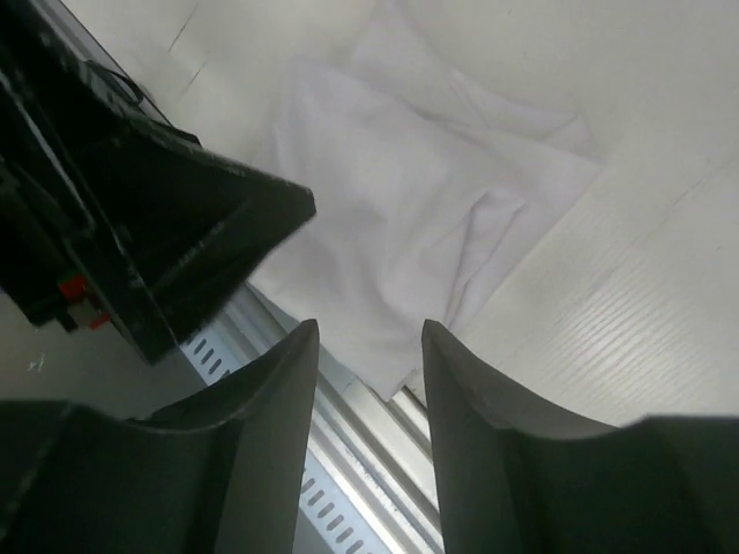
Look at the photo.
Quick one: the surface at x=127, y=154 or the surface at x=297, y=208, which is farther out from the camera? surface at x=297, y=208
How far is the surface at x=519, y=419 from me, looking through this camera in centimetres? 7.1
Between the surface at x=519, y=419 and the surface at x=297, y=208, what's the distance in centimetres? 12.3
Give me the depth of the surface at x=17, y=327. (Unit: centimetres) 45.2
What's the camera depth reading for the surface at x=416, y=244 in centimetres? 30.9
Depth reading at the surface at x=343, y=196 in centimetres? 33.0
